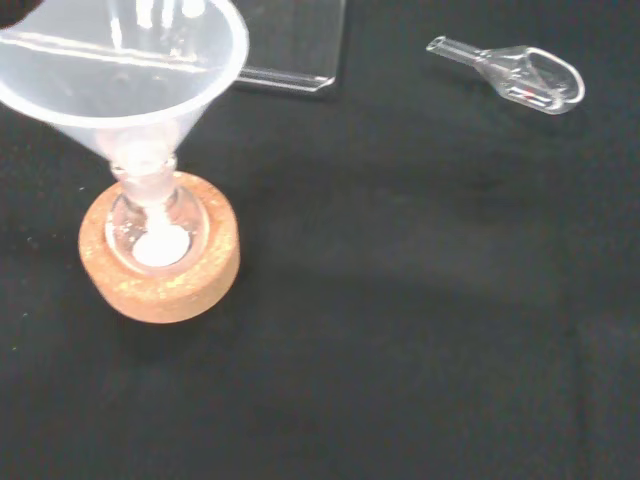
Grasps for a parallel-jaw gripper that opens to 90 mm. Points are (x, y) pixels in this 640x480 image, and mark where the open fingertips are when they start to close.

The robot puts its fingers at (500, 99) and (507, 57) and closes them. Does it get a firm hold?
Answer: Yes

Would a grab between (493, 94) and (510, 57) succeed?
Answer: Yes

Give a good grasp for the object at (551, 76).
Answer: [[505, 46], [508, 112]]

